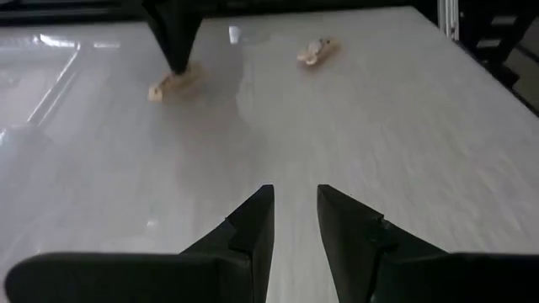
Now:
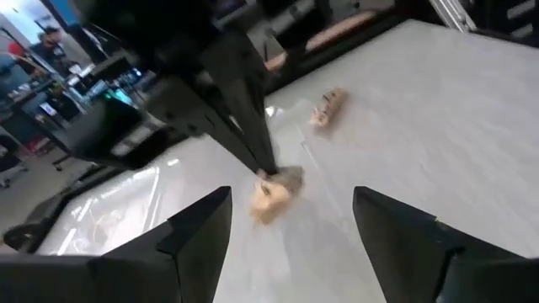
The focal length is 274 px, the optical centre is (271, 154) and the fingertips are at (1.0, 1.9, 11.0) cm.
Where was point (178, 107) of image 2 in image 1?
out of view
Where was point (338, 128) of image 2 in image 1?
[322, 72]
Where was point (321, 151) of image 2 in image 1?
[297, 87]
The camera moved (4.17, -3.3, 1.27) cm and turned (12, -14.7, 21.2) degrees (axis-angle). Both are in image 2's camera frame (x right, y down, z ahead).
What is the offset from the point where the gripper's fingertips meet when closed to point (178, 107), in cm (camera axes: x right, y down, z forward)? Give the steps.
In image 1: out of view, so can't triangulate
Estimated depth ≈ 15.6 cm
Right of the camera = (x - centre x) · depth / focal length = (178 - 271) · 15.6 / 274 = -5.3 cm
Down from the camera = (y - centre y) · depth / focal length = (107 - 154) · 15.6 / 274 = -2.7 cm
From the fingertips = (right, down, depth) - fingertips = (-5.3, -2.7, 15.6) - (1.0, 1.9, 11.0) = (-6.3, -4.6, 4.6) cm
Between the fingers? no
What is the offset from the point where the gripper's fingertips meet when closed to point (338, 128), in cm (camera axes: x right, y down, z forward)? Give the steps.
In image 1: (322, 72)
Lens distortion: small
Without the rotation = (322, 72) rotated by (-12, 14.7, -21.2) degrees = (370, 101)
Disparity in x = 370 - 338 = 32 px
Pixels from centre = 370 - 271 = 99 px
Depth = (focal length · move right - pixels from centre · move ahead) / disparity = (274 · 4.17 - 99 · 1.27) / 32 = (1142.58 - 125.73) / 32 = 1016.85 / 32 = 31.8 cm
Right of the camera = (x - centre x) · depth / focal length = (338 - 271) · 31.8 / 274 = 7.8 cm
Down from the camera = (y - centre y) · depth / focal length = (128 - 154) · 31.8 / 274 = -3.0 cm
From the fingertips = (right, down, depth) - fingertips = (7.8, -3.0, 31.8) - (1.0, 1.9, 11.0) = (6.8, -4.9, 20.8) cm
Between the fingers? no
